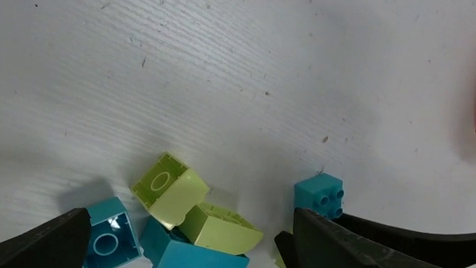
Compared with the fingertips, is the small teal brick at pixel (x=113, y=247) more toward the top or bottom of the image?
bottom
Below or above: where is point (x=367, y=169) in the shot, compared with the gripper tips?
above
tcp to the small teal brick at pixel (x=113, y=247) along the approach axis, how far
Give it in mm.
5
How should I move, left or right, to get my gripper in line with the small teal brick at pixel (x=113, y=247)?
left
